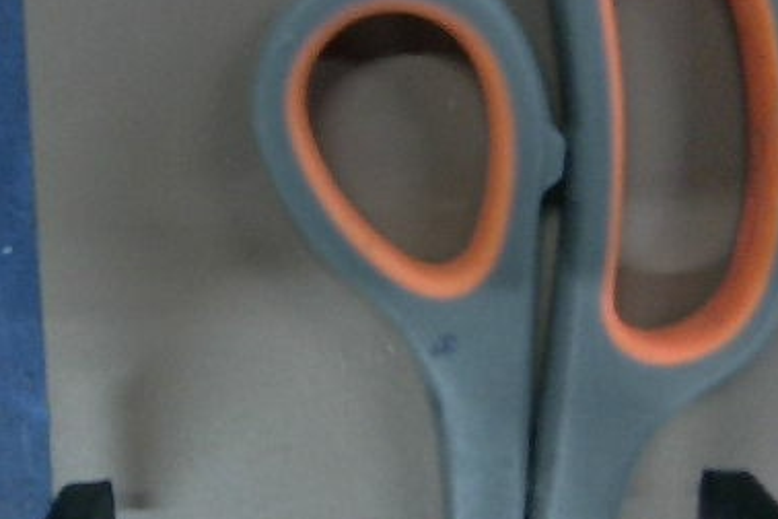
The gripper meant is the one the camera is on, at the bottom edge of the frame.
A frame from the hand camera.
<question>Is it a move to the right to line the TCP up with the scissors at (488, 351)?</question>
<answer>Yep.</answer>
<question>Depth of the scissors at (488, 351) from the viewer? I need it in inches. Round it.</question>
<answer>Roughly 6 in.</answer>
